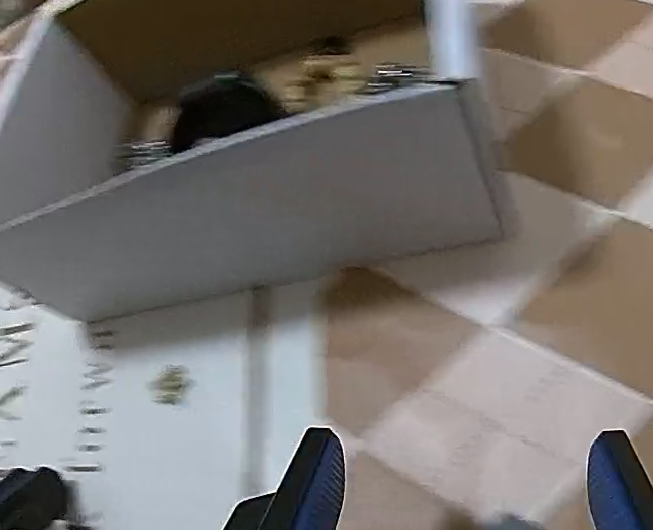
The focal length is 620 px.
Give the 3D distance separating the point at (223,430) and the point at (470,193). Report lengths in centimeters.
10.7cm
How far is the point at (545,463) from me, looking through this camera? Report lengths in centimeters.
14.9cm
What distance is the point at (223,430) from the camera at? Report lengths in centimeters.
19.5cm
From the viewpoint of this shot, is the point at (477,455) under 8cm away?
no
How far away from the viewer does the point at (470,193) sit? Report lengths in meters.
0.162m
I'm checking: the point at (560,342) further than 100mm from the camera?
yes
